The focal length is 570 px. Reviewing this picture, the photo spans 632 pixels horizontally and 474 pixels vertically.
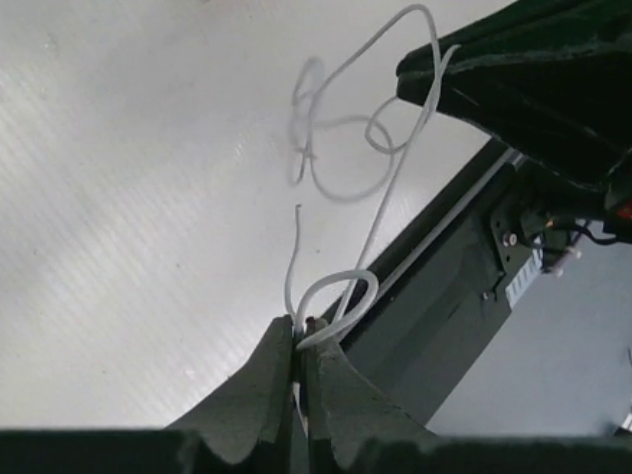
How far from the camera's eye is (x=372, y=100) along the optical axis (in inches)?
15.32

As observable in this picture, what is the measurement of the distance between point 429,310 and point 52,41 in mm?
333

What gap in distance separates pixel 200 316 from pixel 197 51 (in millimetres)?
147

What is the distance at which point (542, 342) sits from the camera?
0.60 metres

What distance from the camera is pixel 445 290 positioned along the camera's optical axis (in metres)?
0.47

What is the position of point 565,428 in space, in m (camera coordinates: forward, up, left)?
(0.681, -0.234, -0.304)

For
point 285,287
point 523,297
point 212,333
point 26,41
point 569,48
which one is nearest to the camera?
point 569,48

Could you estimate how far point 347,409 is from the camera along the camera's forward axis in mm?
84

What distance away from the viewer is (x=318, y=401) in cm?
8.9

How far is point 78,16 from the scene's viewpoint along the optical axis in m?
0.26

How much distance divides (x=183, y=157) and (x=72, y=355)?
4.63 inches

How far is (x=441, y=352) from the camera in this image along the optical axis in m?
0.48

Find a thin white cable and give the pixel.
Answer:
(389, 192)

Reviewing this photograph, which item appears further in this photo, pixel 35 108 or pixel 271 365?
pixel 35 108

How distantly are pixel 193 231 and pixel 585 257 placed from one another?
0.49 meters

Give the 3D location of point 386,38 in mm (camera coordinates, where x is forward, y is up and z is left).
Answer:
(389, 134, -47)

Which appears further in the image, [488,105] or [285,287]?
[285,287]

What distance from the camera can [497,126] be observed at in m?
0.20
